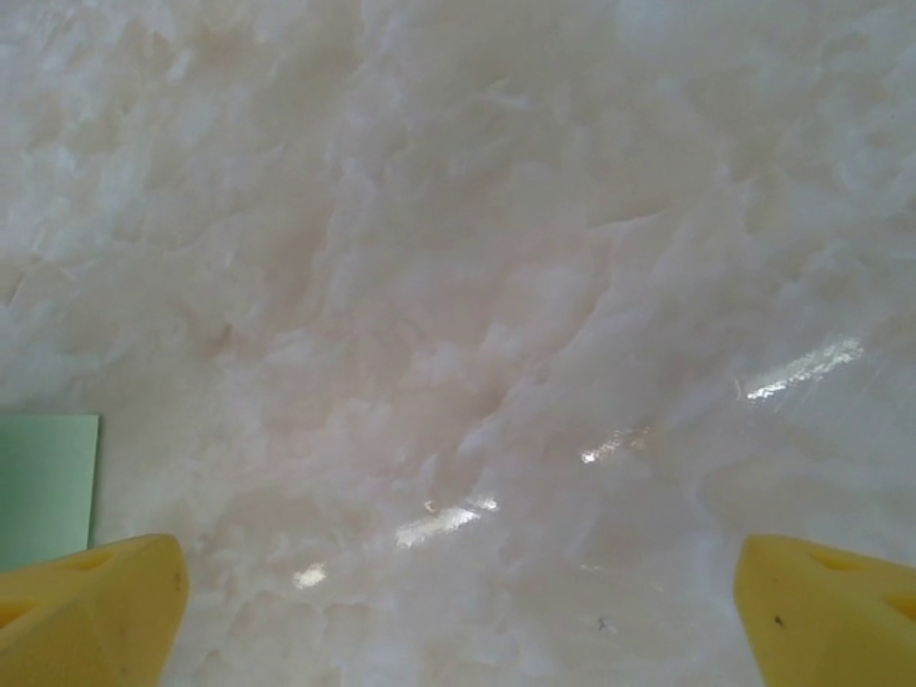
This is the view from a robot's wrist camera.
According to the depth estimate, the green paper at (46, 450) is 25.4cm from the camera.
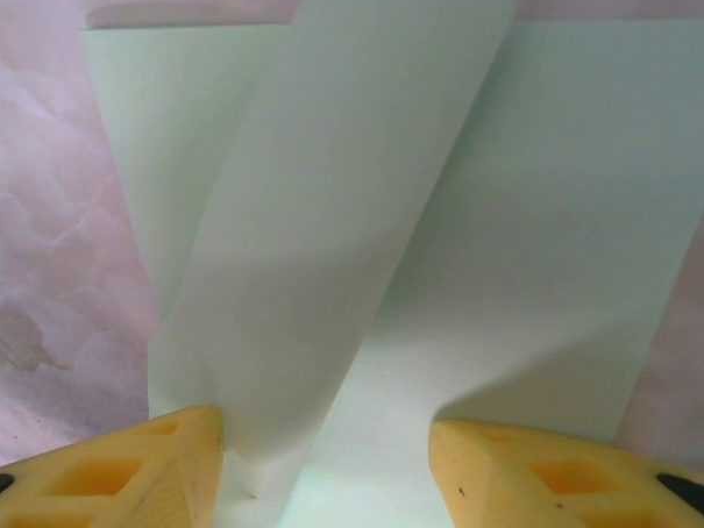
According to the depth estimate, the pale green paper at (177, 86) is 7.2cm from the camera.
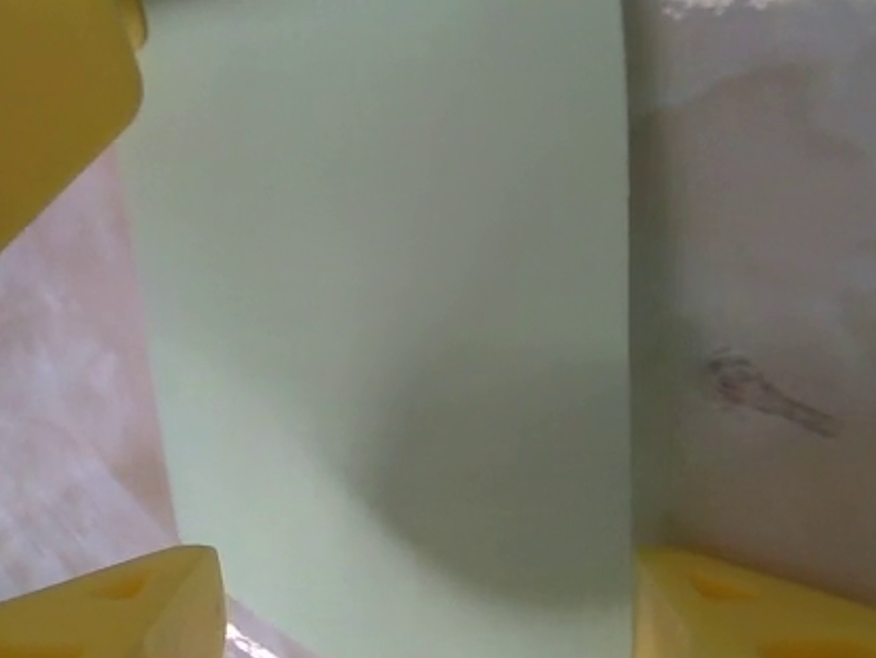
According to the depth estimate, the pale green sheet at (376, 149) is 10.4cm from the camera.
